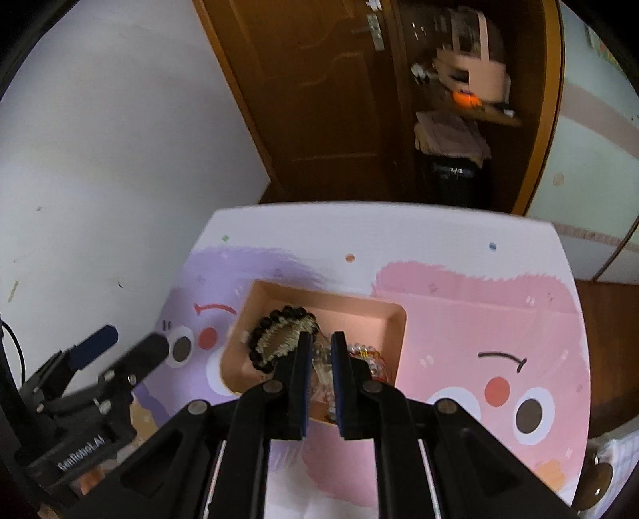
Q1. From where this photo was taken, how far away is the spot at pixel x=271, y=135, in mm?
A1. 1261 millimetres

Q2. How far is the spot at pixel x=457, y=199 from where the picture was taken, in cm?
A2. 89.4 centimetres

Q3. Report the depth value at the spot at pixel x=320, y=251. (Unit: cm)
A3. 34.7 centimetres

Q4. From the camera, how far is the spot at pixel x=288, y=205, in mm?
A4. 421 millimetres

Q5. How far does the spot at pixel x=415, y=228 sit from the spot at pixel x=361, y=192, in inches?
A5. 50.3 inches

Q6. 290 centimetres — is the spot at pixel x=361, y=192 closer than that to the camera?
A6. yes

